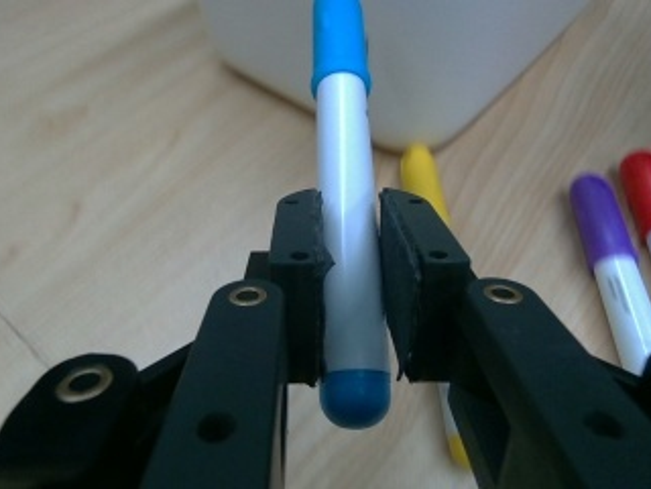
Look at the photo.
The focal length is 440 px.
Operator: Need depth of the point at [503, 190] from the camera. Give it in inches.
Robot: 8.2 in.
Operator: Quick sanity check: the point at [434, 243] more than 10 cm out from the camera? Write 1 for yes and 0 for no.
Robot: 0
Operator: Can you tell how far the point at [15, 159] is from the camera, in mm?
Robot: 231 mm.
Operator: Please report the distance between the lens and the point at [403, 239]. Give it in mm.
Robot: 87 mm.
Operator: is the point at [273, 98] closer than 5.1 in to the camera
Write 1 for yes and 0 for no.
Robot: 0
